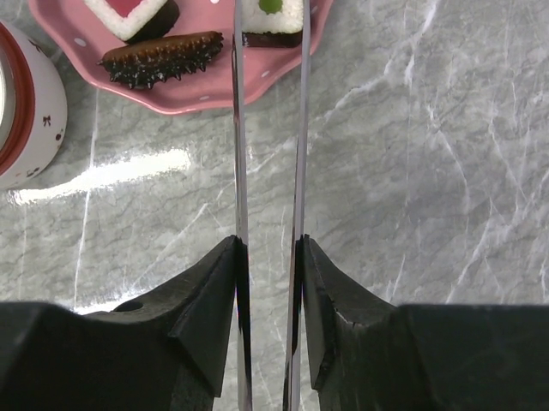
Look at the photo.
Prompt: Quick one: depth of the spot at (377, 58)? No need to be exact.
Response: 24 cm

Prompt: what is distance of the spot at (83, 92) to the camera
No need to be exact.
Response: 23 cm

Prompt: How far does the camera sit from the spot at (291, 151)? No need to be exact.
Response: 24 cm

